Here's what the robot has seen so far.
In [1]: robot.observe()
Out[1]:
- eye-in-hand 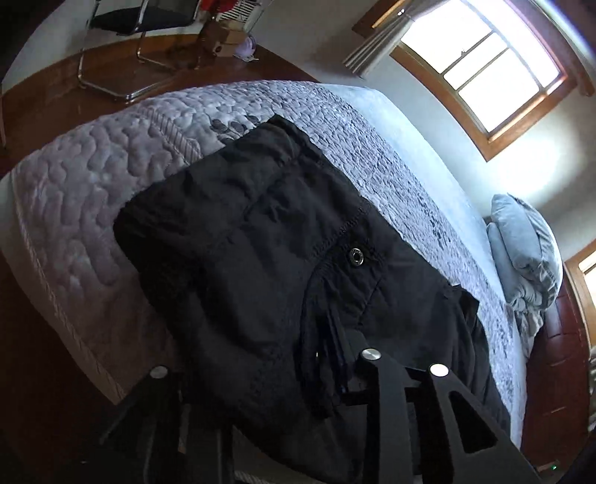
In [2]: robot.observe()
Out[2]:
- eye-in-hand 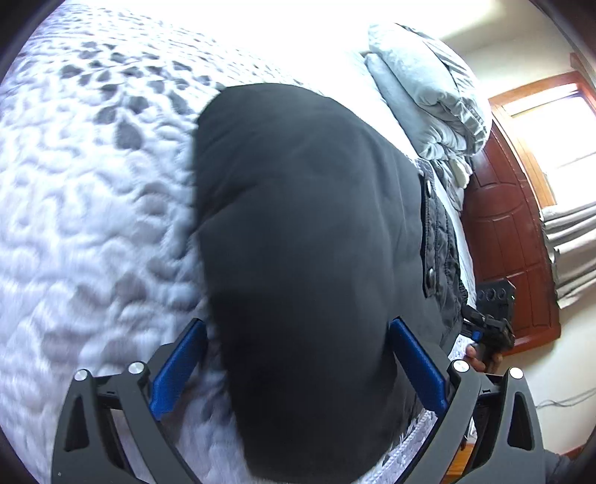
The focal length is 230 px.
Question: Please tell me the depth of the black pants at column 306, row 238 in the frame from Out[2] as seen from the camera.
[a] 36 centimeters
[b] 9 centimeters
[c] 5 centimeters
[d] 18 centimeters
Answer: [b]

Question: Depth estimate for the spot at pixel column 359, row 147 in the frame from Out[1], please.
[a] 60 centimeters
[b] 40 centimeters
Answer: [b]

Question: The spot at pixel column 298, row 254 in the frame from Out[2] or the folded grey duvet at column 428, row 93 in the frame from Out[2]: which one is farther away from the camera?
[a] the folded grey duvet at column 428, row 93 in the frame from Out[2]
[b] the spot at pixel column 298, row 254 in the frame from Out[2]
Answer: [a]

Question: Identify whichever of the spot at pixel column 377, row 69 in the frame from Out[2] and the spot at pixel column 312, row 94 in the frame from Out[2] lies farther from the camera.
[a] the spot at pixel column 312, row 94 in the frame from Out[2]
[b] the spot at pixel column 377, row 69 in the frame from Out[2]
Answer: [b]

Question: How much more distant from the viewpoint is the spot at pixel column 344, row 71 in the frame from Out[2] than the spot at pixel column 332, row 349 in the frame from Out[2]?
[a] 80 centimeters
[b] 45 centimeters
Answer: [b]

